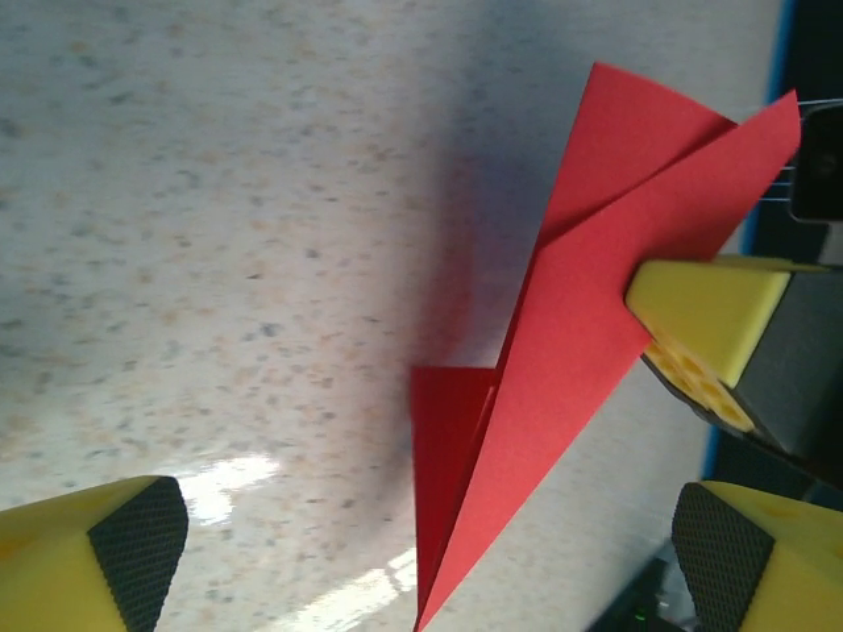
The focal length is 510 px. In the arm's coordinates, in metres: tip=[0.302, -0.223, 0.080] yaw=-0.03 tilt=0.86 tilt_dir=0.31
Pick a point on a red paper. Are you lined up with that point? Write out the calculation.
Red paper: at (660, 178)
Spot straight below the gripper: (232, 399)
Offset right in the image: about 0.099 m
Offset up in the image: about 0.061 m
Image right, in the arm's axes = (cos(yaw), sin(yaw)) = (cos(-0.03), sin(-0.03)) = (1.000, -0.030)
Image up, in the arm's axes = (-sin(yaw), cos(yaw)) = (0.030, 1.000)
Move = offset right * image right + offset up * image up = 0.099 * (1.000, -0.030) + 0.061 * (0.030, 1.000) = (0.101, 0.058) m
New position = tip + move = (0.302, -0.223) + (0.101, 0.058) = (0.403, -0.165) m
Distance to move = sqrt(0.101^2 + 0.058^2) = 0.116 m
Lined up (within 0.02 m)? 0.116 >= 0.02, so no
